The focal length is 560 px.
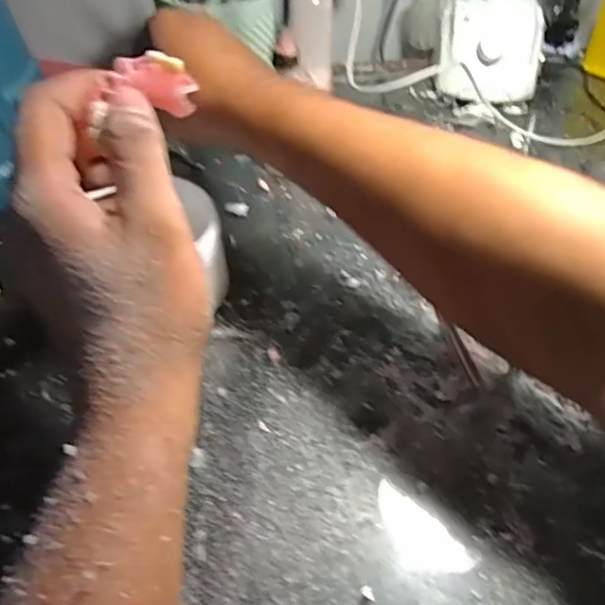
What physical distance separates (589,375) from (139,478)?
18.0 cm

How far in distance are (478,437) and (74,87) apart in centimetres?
26.2

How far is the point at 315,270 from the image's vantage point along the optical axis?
0.418m

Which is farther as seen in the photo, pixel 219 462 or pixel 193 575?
pixel 219 462

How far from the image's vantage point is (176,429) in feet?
0.718

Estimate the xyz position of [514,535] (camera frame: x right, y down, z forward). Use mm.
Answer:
(111, 122, 270)

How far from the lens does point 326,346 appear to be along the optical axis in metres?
0.364

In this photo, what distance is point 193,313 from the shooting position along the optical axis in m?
0.227

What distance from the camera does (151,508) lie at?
0.666 feet

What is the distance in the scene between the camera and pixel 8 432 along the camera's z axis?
1.076 feet

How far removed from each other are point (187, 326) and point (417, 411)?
0.164m

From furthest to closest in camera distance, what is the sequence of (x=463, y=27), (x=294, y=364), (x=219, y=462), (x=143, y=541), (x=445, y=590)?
1. (x=463, y=27)
2. (x=294, y=364)
3. (x=219, y=462)
4. (x=445, y=590)
5. (x=143, y=541)

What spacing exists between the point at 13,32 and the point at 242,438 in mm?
346

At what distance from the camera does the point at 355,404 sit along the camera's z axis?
1.089 ft

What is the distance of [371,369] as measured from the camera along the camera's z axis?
0.350m

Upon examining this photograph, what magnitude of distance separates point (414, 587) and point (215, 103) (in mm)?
277

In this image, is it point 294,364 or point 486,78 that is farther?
point 486,78

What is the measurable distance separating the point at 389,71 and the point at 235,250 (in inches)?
13.45

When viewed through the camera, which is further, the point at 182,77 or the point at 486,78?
the point at 486,78

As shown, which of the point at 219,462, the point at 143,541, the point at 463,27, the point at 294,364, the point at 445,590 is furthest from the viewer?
the point at 463,27

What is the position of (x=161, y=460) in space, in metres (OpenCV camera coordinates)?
(-0.052, 0.060, 0.211)

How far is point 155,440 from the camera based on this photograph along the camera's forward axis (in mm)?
211

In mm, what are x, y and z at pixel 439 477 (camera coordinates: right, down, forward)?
(76, 98, 296)
